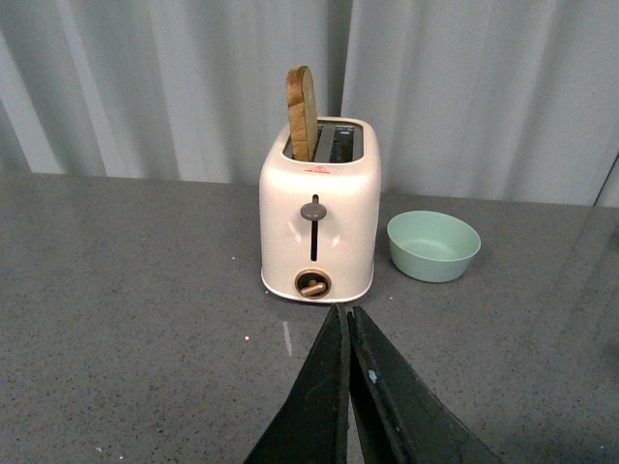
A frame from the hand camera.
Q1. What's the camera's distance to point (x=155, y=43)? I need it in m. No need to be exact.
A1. 0.60 m, roughly.

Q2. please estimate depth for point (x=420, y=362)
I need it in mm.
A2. 383 mm or so.

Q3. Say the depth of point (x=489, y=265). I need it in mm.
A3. About 527 mm.

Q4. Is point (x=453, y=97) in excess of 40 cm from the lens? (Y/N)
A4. Y.

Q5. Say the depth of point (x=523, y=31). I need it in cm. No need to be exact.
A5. I'd say 55 cm.

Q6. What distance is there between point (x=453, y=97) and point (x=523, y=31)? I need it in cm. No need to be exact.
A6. About 12 cm, straight-line.

